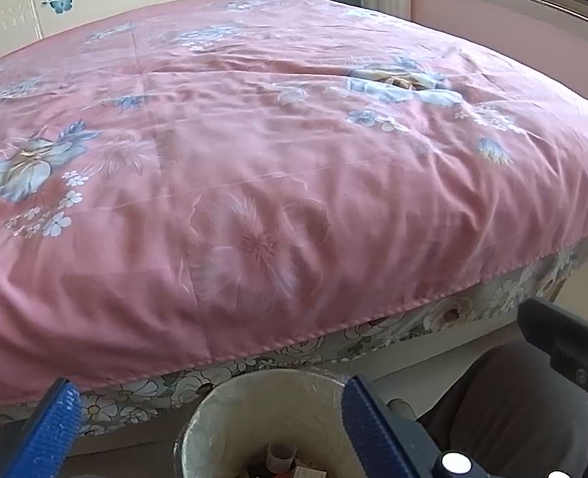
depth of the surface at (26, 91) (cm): 87.0
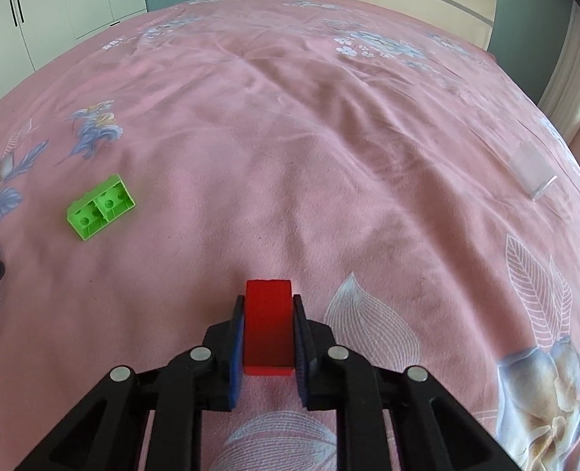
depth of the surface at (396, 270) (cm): 13.7
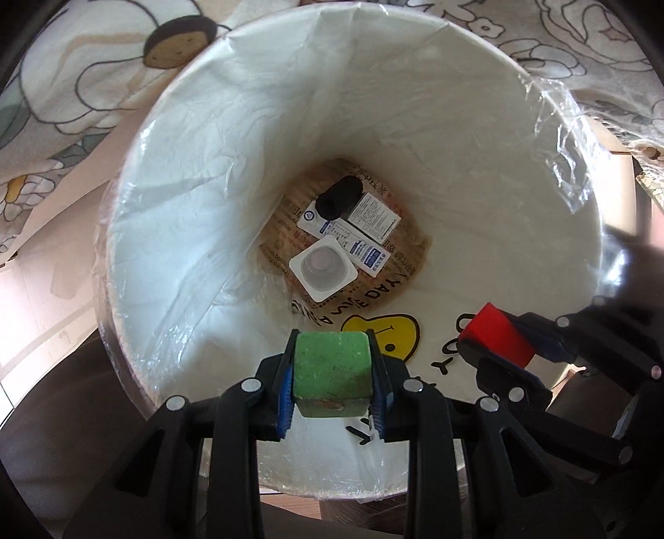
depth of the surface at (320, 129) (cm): 17.0
